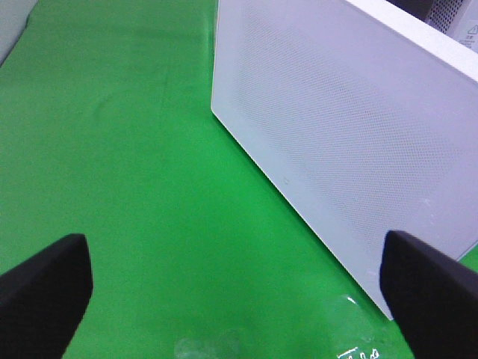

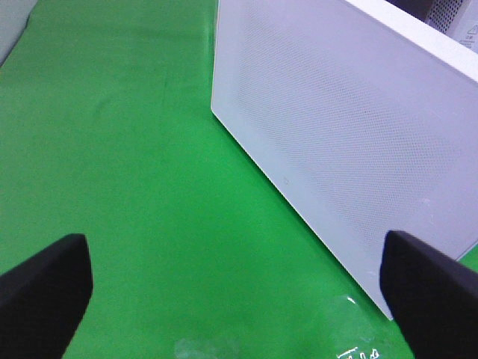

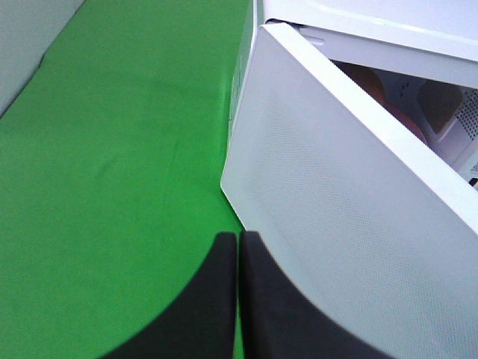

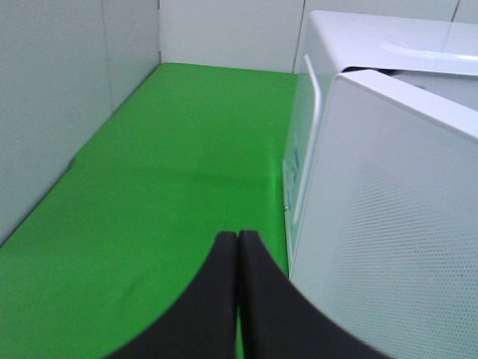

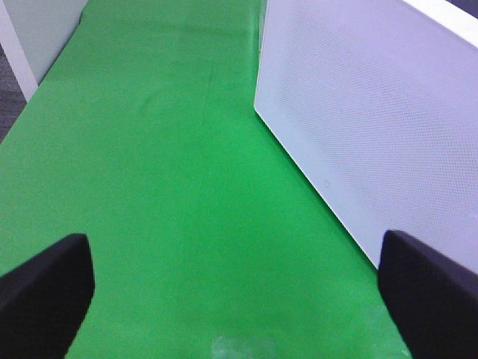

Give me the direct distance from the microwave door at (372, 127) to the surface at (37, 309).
29 centimeters
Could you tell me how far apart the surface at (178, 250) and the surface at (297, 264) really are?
12 centimeters
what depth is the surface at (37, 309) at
9 centimeters
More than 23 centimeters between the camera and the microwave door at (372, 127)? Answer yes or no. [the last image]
yes
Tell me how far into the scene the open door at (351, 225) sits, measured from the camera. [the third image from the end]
28 centimeters
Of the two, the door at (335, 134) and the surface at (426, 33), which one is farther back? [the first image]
the door at (335, 134)
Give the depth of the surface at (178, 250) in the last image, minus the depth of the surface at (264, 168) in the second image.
-7 centimeters
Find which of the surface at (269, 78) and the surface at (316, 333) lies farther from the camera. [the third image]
the surface at (269, 78)
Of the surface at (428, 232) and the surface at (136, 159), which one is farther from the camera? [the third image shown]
the surface at (136, 159)
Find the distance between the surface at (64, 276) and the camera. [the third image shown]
40 centimeters
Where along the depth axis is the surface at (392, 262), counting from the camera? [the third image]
25 centimeters
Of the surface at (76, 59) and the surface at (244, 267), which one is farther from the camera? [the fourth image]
the surface at (76, 59)
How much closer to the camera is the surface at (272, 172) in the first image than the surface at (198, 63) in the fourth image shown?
50 centimeters
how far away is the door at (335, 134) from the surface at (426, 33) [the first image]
11 centimeters
